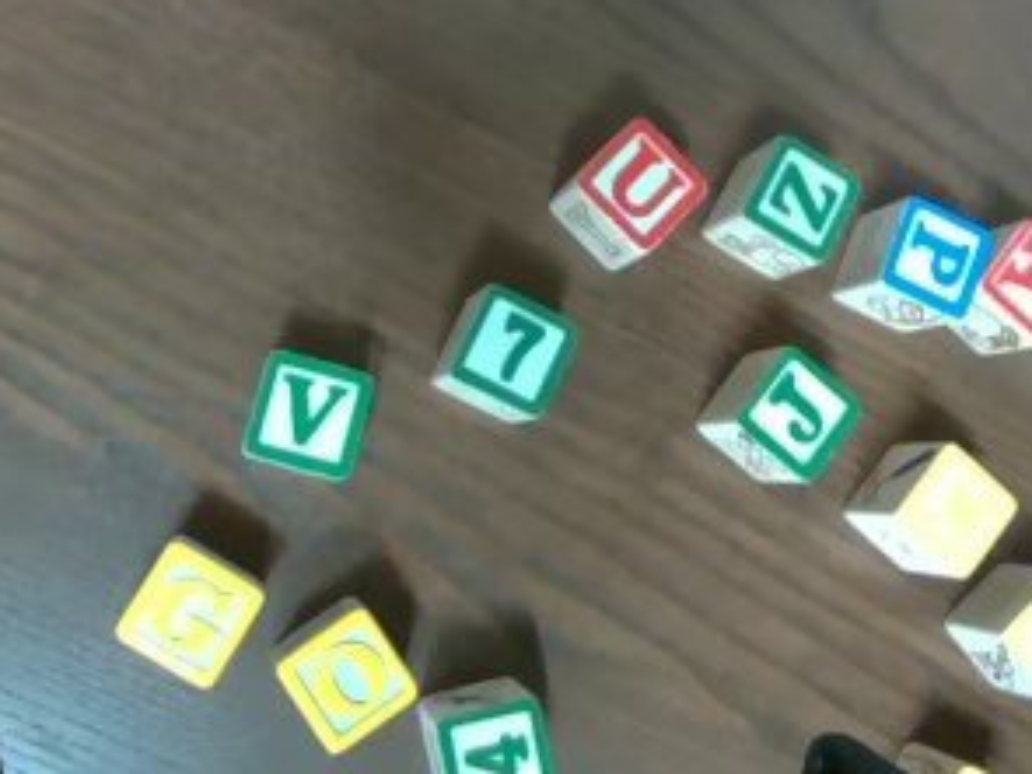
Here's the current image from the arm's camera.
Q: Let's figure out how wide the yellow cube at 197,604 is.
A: around 2.9 cm
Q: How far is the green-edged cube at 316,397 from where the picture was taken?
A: around 31.3 cm
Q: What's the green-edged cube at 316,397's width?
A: around 3.0 cm
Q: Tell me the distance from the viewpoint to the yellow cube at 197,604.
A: around 30.5 cm
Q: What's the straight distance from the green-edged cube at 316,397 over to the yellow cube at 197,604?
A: around 6.4 cm
